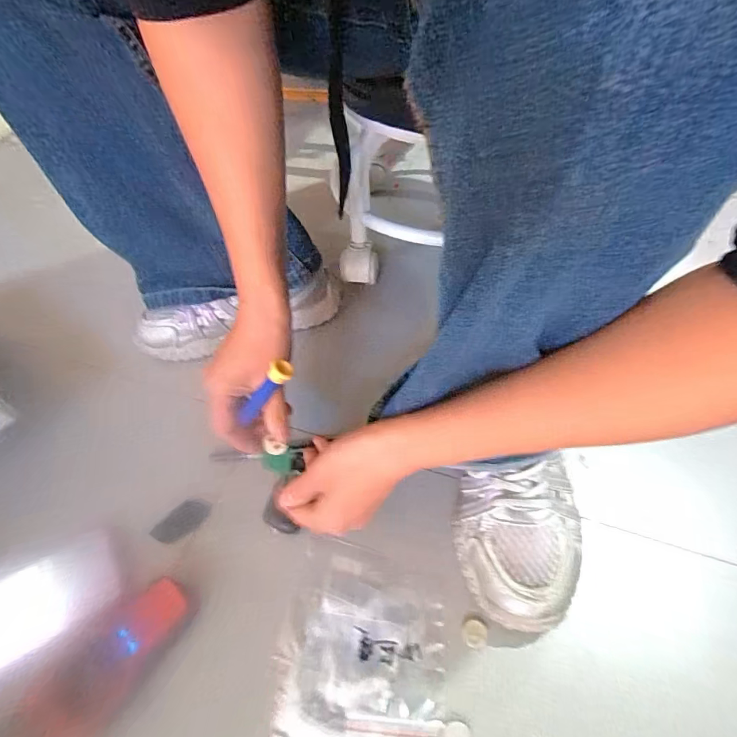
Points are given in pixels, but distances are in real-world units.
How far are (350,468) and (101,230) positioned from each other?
325mm

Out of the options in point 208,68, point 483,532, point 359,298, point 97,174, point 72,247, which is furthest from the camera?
point 72,247

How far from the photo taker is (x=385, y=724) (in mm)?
290

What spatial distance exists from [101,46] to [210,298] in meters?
0.206

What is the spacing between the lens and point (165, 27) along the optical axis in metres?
0.264

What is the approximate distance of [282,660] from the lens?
317 mm

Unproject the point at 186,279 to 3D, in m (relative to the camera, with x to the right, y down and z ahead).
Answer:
(-0.179, -0.088, 0.413)

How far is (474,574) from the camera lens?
325 mm

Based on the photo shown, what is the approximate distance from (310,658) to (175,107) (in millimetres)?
407

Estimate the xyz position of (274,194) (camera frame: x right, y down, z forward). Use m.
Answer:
(-0.069, -0.129, 0.310)

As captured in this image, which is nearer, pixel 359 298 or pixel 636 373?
pixel 636 373

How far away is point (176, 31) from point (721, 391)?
356mm

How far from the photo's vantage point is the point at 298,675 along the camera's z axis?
0.308 meters

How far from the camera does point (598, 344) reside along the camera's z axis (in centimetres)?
20.5

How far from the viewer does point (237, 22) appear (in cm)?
26.7

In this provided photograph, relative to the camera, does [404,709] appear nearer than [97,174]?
Yes

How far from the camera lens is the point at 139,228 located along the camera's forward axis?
1.268 ft

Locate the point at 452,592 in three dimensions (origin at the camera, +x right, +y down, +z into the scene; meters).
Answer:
(0.067, 0.181, 0.338)

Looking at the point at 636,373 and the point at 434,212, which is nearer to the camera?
the point at 636,373

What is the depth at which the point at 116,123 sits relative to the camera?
1.111ft

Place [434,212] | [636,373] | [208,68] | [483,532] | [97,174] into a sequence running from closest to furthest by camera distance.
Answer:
1. [636,373]
2. [208,68]
3. [483,532]
4. [97,174]
5. [434,212]

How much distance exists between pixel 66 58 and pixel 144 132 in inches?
2.46

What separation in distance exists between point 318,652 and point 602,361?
0.288 m
